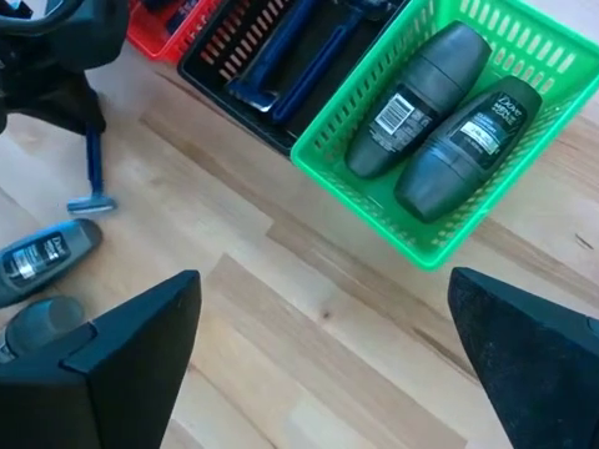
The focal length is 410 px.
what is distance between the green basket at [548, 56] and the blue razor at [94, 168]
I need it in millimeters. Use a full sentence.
distance from the green basket at [548, 56] to the blue razor at [94, 168] is roughly 353 mm
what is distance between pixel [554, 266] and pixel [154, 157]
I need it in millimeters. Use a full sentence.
distance from pixel [554, 266] to pixel [154, 157] is roughly 314 mm
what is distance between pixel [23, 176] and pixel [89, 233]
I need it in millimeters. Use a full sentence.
distance from pixel [23, 176] to pixel [89, 233] is roughly 108 mm
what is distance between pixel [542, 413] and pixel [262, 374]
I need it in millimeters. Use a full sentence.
distance from pixel [542, 413] to pixel [262, 374] is roughly 257 mm
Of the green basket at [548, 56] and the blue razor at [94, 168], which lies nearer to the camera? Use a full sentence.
In this photo, of the green basket at [548, 56] and the blue razor at [94, 168], the one closer to the camera is the green basket.
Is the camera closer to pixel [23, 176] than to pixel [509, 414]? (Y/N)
N.
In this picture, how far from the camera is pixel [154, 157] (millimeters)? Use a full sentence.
The estimated depth of pixel [154, 157] from the camera is 346 mm.
